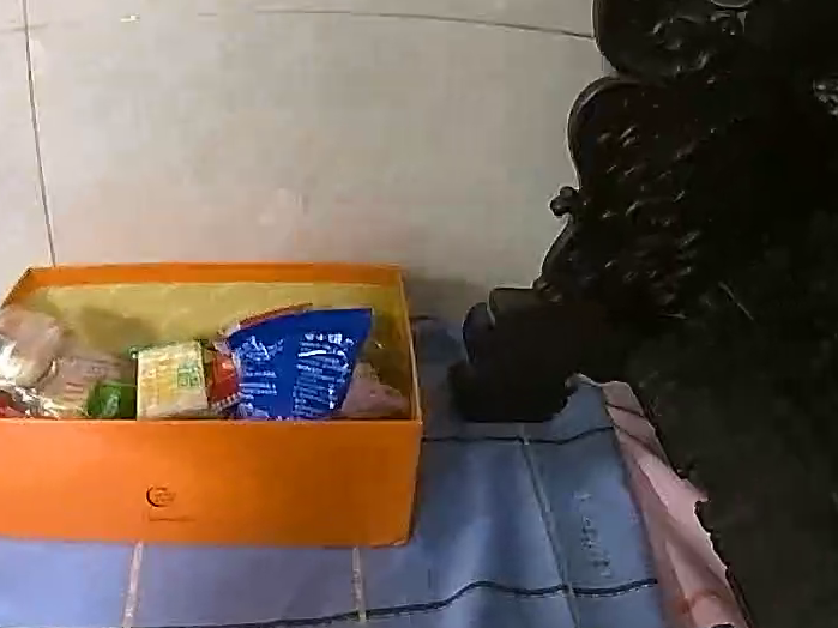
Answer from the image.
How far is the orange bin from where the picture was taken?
46.0 cm

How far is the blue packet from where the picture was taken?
44.9 cm

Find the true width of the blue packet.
7.4 cm

